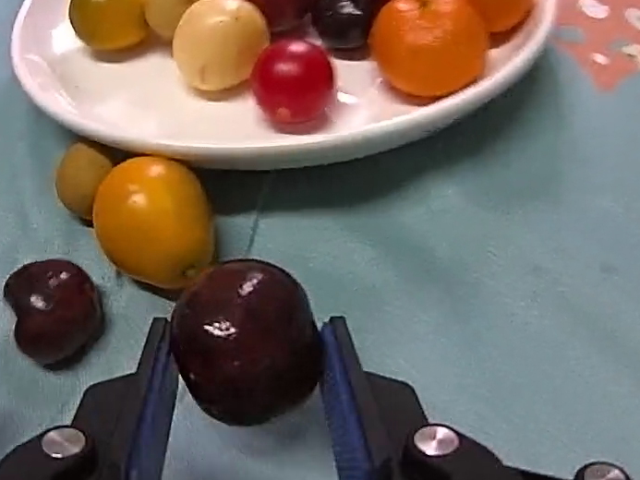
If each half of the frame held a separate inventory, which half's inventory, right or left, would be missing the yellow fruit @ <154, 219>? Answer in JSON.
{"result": "right"}
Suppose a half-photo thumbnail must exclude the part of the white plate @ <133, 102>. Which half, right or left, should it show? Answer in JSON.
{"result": "right"}
